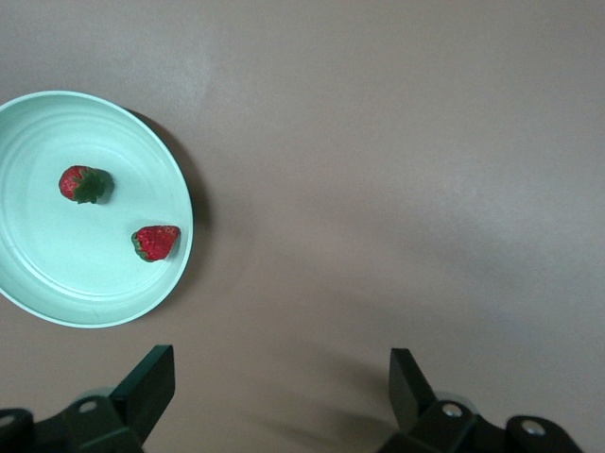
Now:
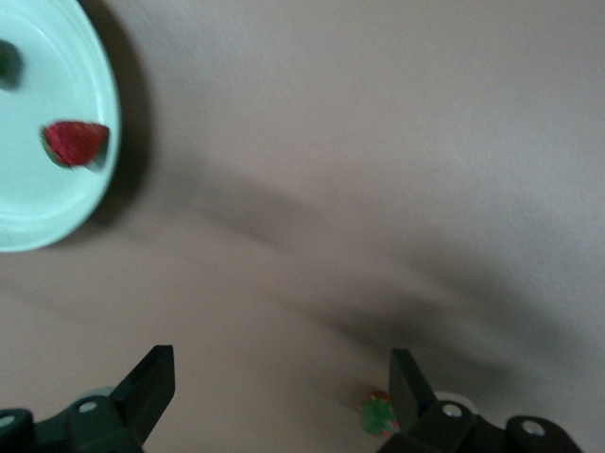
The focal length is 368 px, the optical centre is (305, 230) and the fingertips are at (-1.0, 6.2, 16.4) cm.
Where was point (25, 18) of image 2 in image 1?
[118, 153]
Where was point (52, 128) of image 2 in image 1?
[142, 234]
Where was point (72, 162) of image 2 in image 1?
[156, 257]
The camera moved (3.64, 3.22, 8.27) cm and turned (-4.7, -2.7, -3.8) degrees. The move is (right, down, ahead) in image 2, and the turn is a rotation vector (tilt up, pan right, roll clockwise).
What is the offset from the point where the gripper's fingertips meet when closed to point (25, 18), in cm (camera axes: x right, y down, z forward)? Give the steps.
In image 1: (118, 153)
Lens distortion: small
With the camera's turn undone = (118, 153) rotated by (4.7, 2.7, 3.8) degrees = (142, 111)
Shift in x = 142 - 25 = 117 px
Pixels from centre = 142 - 305 = -163 px
Depth = (focal length * move right - pixels from centre * move ahead) / shift = (368 * 3.64 - (-163) * 8.27) / 117 = (1339.52 - (-1348.01)) / 117 = 2687.53 / 117 = 23.0 cm
Right of the camera: about -17.6 cm
Down from the camera: about -13.4 cm
Offset = (right, down, depth) - fingertips = (-17.6, -13.4, 23.0) - (-1.0, 6.2, 16.4) = (-16.6, -19.6, 6.6) cm
Would closing now pinch that exact spot? no
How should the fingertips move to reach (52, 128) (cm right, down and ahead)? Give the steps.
In image 1: (142, 234)
Lens distortion: small
With the camera's turn undone = (142, 234) rotated by (4.7, 2.7, 3.8) degrees = (163, 194)
Shift in x = 163 - 52 = 111 px
Pixels from centre = 163 - 305 = -142 px
Depth = (focal length * move right - pixels from centre * move ahead) / shift = (368 * 3.64 - (-142) * 8.27) / 111 = (1339.52 - (-1174.34)) / 111 = 2513.86 / 111 = 22.6 cm
Right of the camera: about -15.8 cm
Down from the camera: about -6.3 cm
Offset = (right, down, depth) - fingertips = (-15.8, -6.3, 22.6) - (-1.0, 6.2, 16.4) = (-14.8, -12.5, 6.2) cm
Would closing now pinch that exact spot? no
